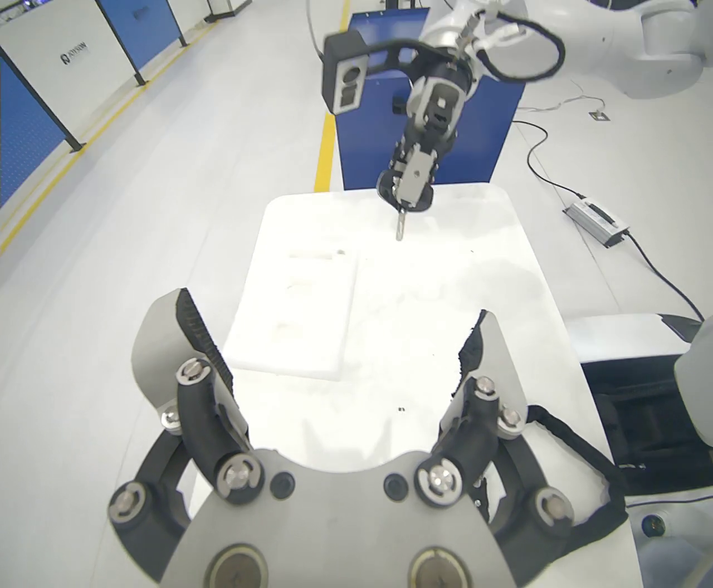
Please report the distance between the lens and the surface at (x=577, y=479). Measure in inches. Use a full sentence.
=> The camera sees the surface at (x=577, y=479) at a depth of 12.9 inches.
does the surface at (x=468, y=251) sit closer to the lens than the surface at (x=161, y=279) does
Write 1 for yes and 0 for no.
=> 1
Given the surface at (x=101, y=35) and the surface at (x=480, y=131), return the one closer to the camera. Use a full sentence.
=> Checking the surface at (x=101, y=35) against the surface at (x=480, y=131), the one with less depth is the surface at (x=480, y=131).
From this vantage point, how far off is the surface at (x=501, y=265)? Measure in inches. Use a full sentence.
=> The surface at (x=501, y=265) sits 20.5 inches from the camera.
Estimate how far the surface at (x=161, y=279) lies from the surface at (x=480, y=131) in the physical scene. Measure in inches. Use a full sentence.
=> The vector from the surface at (x=480, y=131) to the surface at (x=161, y=279) has a length of 61.3 inches.
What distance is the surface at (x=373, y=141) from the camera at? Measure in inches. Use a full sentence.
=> The surface at (x=373, y=141) appears at a camera distance of 25.4 inches.
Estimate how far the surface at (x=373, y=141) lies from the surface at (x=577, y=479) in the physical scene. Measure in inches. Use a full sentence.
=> Measured in 3D, the distance from the surface at (x=577, y=479) to the surface at (x=373, y=141) is 29.3 inches.
